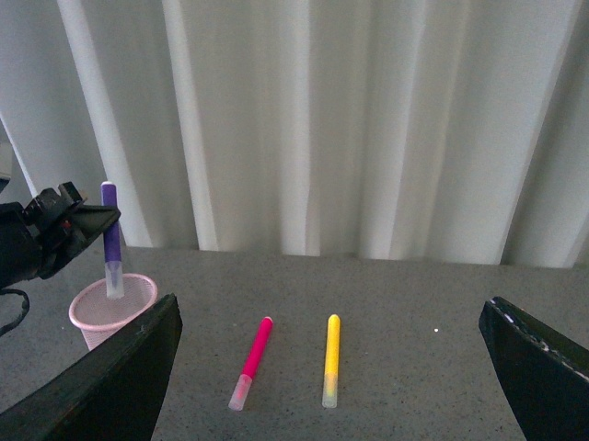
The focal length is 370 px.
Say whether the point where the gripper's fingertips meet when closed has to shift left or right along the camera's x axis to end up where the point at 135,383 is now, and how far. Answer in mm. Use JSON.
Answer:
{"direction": "left", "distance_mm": 42}

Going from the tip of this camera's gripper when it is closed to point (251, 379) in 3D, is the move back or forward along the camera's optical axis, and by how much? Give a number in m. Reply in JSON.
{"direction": "forward", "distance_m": 0.318}

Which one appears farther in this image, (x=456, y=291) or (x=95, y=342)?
(x=456, y=291)

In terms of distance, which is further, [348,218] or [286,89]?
[348,218]

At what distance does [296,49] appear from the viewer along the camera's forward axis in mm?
492

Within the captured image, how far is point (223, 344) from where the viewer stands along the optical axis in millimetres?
471

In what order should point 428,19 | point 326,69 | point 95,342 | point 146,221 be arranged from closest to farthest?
point 95,342 → point 428,19 → point 326,69 → point 146,221

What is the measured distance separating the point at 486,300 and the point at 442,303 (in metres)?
0.069

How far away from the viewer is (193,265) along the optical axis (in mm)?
633

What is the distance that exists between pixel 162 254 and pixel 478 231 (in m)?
0.551

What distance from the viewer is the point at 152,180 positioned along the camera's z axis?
0.637 m

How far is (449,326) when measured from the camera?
19.34 inches

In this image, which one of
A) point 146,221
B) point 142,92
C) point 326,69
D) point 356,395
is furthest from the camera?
point 146,221

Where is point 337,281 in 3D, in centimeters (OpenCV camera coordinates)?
(6.8, 9.0, 58.5)

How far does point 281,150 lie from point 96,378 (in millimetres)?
543

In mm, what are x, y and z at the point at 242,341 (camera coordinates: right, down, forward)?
(-68, 152, 476)

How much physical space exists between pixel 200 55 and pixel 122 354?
50.4 cm

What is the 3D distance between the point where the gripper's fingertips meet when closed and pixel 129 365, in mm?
49

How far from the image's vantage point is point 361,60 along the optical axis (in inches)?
21.08

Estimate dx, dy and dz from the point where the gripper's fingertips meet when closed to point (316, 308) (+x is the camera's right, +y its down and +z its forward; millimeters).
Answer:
(23, 98, 429)

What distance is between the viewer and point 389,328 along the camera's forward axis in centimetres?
49.1

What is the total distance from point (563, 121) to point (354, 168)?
1.005 feet

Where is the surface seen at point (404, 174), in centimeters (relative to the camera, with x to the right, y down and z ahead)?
(16.9, -7.9, 56.5)

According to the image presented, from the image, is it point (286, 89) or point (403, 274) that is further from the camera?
point (403, 274)

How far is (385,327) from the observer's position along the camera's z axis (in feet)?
1.618

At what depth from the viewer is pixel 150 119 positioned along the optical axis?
59.6cm

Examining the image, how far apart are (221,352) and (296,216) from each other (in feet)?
0.855
